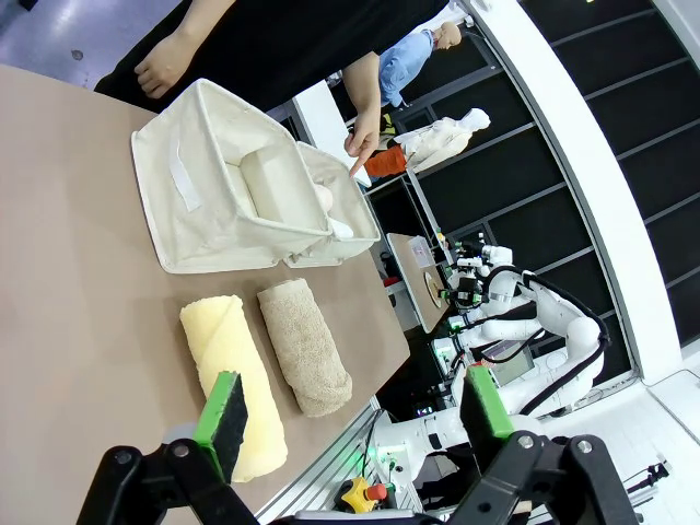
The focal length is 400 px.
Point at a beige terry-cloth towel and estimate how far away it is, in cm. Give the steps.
Location: (317, 376)
Endpoints: (276, 286), (333, 412)
Size in pixels = √((333 − 276)² + (412 − 286)²) = 138 px
True size ≈ 20.4 cm
Depth = focal length × true size ÷ size in pixels = 400 × 20.4 ÷ 138 = 59.1 cm
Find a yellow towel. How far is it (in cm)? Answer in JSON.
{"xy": [220, 339], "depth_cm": 41.8}
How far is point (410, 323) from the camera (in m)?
2.20
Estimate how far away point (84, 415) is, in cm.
28.5
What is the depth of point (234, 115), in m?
0.57
